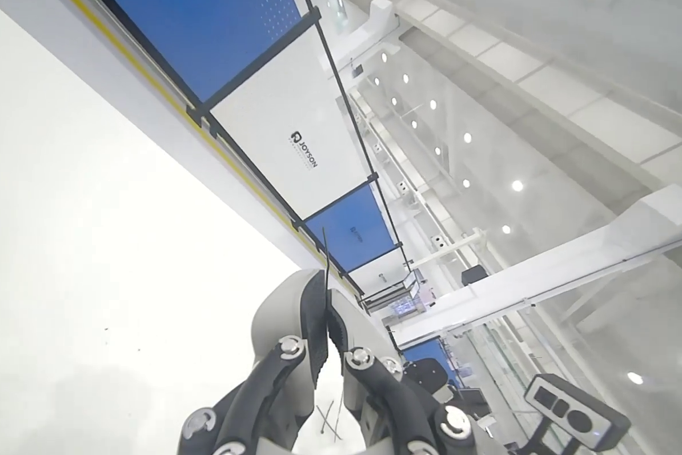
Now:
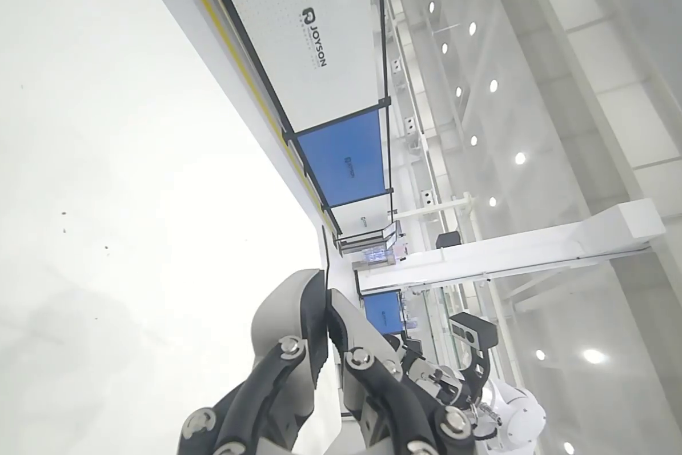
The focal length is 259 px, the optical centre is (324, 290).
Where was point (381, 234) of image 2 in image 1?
[402, 285]
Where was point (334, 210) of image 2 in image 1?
[351, 274]
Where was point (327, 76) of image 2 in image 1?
[320, 172]
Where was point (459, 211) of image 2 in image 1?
[475, 246]
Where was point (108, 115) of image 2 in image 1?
[138, 247]
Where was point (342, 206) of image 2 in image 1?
[359, 269]
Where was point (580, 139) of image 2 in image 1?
[568, 154]
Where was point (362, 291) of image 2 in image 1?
[400, 346]
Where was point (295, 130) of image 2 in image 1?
[302, 218]
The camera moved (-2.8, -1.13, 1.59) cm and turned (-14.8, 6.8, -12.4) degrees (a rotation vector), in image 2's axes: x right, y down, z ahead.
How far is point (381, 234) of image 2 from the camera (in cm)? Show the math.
Match in image 1: (402, 285)
Lens distortion: small
Corrected for the turn = (402, 285) rotated by (14.8, -6.8, 12.4) degrees = (378, 232)
Disparity in x = 378 − 381 = -3 px, too small to triangulate
Depth by eye ≈ 362.3 cm
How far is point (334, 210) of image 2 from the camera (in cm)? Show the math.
Match in image 1: (351, 274)
Lens distortion: small
Corrected for the turn = (351, 274) rotated by (14.8, -6.8, 12.4) degrees = (331, 208)
Disparity in x = 331 − 334 = -3 px, too small to triangulate
Depth by eye ≈ 341.1 cm
